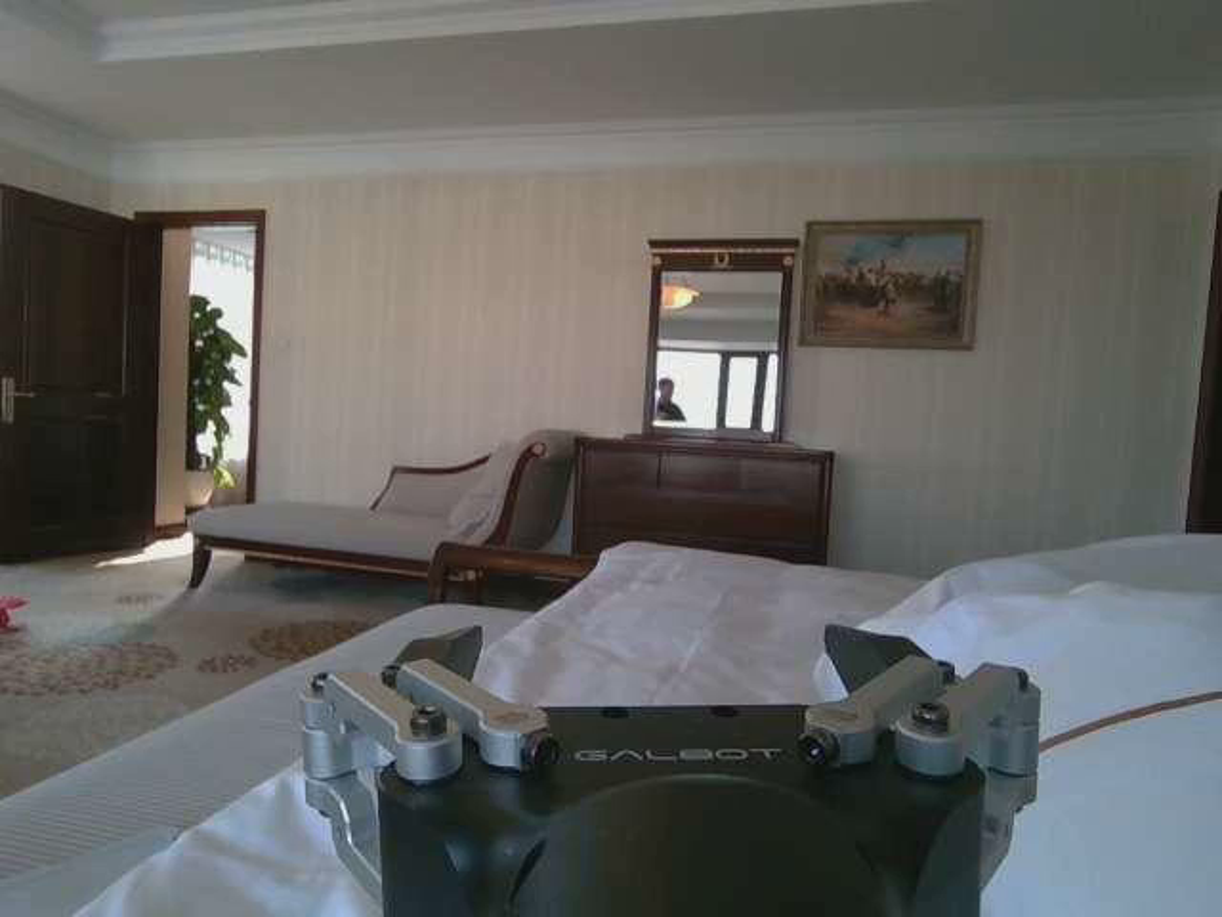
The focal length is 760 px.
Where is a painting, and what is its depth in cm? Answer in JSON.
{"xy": [884, 285], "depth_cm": 356.4}
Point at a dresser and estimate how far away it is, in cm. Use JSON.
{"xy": [739, 497], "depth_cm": 329.9}
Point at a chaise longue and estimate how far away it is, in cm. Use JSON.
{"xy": [503, 497], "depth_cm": 328.6}
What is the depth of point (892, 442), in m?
3.59
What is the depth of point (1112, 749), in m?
0.34
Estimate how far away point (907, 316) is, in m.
3.55
